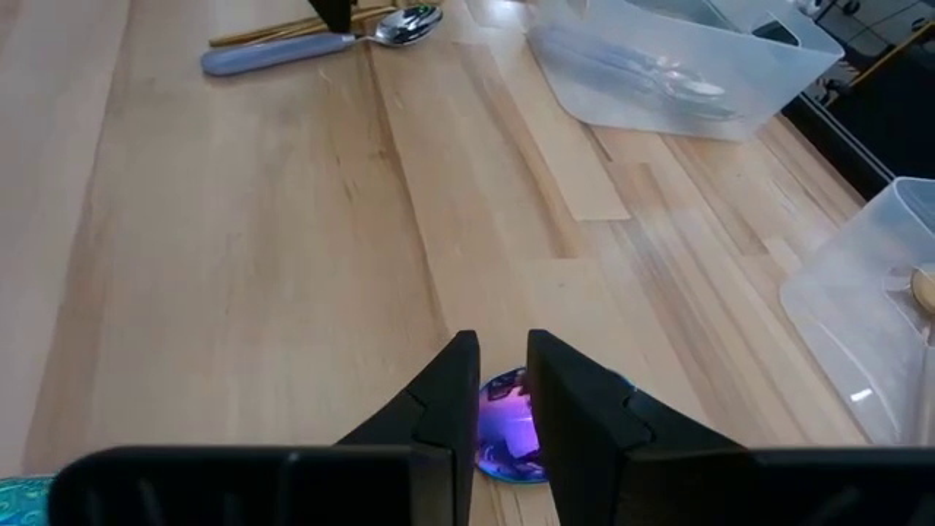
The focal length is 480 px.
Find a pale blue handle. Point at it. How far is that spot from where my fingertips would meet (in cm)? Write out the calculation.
Where the fingertips would meet: at (510, 346), depth: about 10.9 cm
Pale blue handle: at (228, 60), depth: about 25.8 cm
Ahead = object depth - fingertip depth = 25.8 - 10.9 = 14.9 cm
Right of the fingertips: about -13.9 cm
Down from the fingertips: about -13.0 cm
Distance = sqrt(ahead^2 + right^2 + down^2) = sqrt(14.9^2 + (-13.9)^2 + (-13.0)^2) = 24.2 cm
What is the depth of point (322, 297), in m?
0.196
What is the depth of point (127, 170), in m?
0.205
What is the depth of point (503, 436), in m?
0.169
